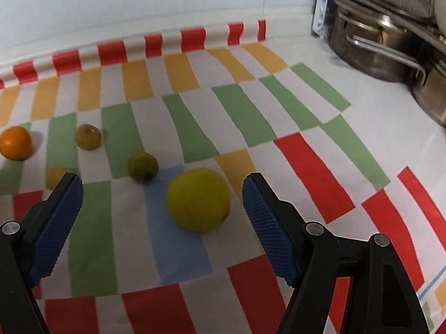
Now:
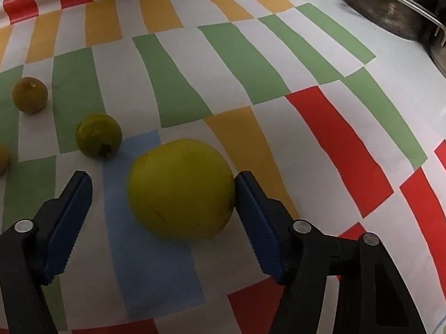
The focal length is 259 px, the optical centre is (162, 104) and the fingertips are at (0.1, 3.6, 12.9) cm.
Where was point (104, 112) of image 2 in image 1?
[144, 151]
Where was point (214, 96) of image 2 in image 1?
[221, 141]
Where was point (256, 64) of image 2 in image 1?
[253, 117]
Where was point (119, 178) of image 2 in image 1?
[157, 194]
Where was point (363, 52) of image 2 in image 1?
[341, 102]
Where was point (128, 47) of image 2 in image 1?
[158, 103]
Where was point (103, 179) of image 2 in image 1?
[145, 195]
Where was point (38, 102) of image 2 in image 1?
[95, 142]
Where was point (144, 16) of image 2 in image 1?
[169, 78]
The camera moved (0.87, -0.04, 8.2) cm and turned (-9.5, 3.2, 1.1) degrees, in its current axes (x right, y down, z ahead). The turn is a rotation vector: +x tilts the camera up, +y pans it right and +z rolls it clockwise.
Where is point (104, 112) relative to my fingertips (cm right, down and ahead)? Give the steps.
Match in image 1: (144, 151)
Lens distortion: small
Without the rotation = (144, 151) rotated by (9.5, -3.2, -1.1) degrees = (130, 108)
Shift in x = 130 - 104 = 26 px
Pixels from centre = 130 - 162 = -32 px
Depth = (focal length · move right - pixels from centre · move ahead) / shift = (259 · 0.87 - (-32) · 8.2) / 26 = (225.33 - (-262.4)) / 26 = 487.73 / 26 = 18.8 cm
Right of the camera = (x - centre x) · depth / focal length = (104 - 162) · 18.8 / 259 = -4.2 cm
Down from the camera = (y - centre y) · depth / focal length = (112 - 104) · 18.8 / 259 = 0.6 cm
From the fingertips = (right, down, depth) - fingertips = (-4.2, 0.6, 18.8) - (0.1, 3.6, 12.9) = (-4.3, -3.0, 5.9) cm
If I closed now, would that point be between the fingertips? no
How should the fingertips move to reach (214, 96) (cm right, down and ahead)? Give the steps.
Match in image 1: (221, 141)
Lens distortion: small
Without the rotation = (221, 141) rotated by (9.5, -3.2, -1.1) degrees = (206, 97)
Shift in x = 206 - 214 = -8 px, too small to triangulate
Depth by eye ≈ 18.9 cm
Right of the camera = (x - centre x) · depth / focal length = (214 - 162) · 18.9 / 259 = 3.8 cm
Down from the camera = (y - centre y) · depth / focal length = (96 - 104) · 18.9 / 259 = -0.6 cm
From the fingertips = (right, down, depth) - fingertips = (3.8, -0.6, 18.9) - (0.1, 3.6, 12.9) = (3.7, -4.2, 6.0) cm
If I closed now, would that point be between the fingertips? no
